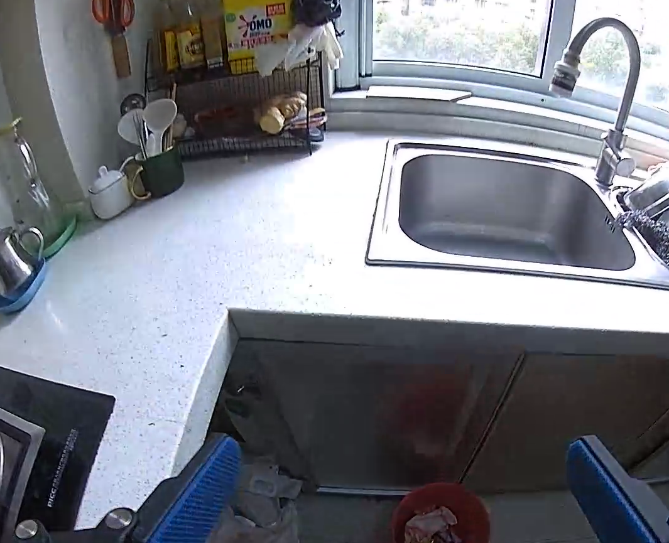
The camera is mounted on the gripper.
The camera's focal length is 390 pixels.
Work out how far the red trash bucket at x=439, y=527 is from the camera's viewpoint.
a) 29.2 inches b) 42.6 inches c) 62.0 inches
a
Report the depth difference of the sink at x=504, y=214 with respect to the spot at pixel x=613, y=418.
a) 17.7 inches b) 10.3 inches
b
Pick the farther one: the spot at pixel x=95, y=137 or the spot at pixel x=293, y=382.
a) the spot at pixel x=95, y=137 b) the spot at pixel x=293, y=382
a
